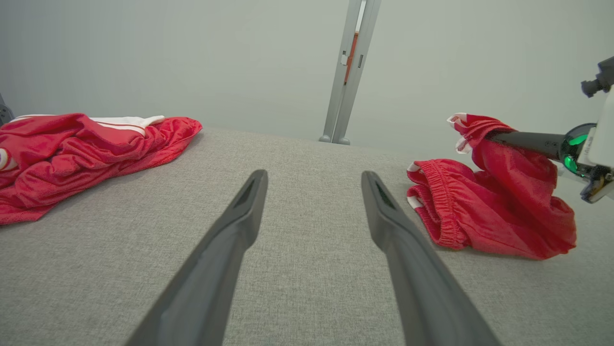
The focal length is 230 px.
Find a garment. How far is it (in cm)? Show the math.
Pixel: (498, 216)
Endpoints: (486, 252), (502, 122)
Span in the image = √((502 - 486)² + (252 - 122)²) = 131 px
Real span ≈ 14.7 cm
Distance from the camera = focal length · real span / span in the image = 230 · 14.7 / 131 = 25.8 cm
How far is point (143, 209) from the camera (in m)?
0.241
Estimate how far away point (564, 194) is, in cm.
42.2
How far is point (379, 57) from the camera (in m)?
0.668
